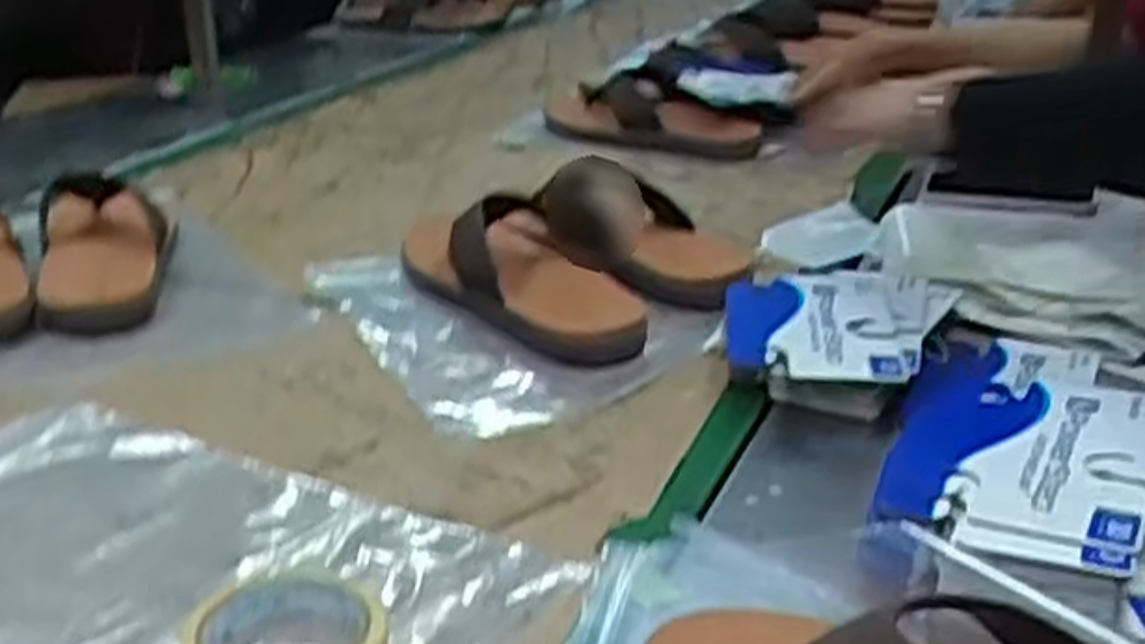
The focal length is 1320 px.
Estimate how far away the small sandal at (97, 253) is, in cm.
110.6
